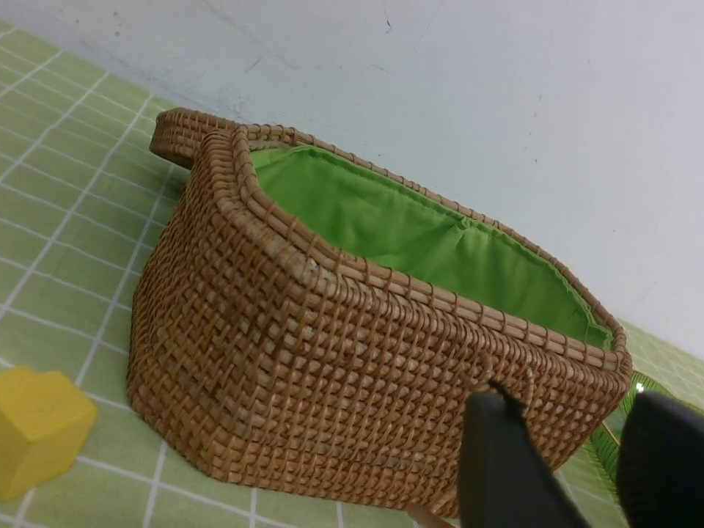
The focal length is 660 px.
Given the surface at column 294, row 144 and the surface at column 68, row 145, return the one farther from the camera. Format: JSON
Answer: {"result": "surface at column 68, row 145"}
From where this photo was taken, how far away is the surface at column 95, row 31, in m? Format: JSON
Answer: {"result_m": 0.649}
The surface at column 298, row 181 — depth, in m? Format: JSON
Answer: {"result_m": 0.399}
Measure the surface at column 68, row 145 to the surface at column 298, row 181, straight line. Answer in m. Format: JSON
Answer: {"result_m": 0.207}
